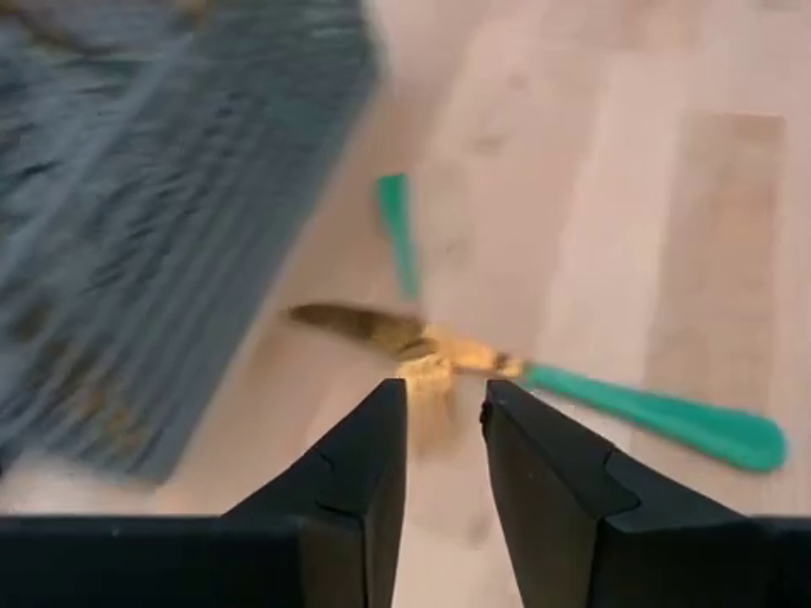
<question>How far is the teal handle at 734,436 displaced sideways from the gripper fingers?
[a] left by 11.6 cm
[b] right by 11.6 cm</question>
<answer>[b]</answer>
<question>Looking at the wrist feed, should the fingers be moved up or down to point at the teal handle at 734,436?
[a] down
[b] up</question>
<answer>[a]</answer>
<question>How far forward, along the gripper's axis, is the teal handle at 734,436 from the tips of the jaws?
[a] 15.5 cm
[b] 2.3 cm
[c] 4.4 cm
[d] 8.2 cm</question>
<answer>[d]</answer>
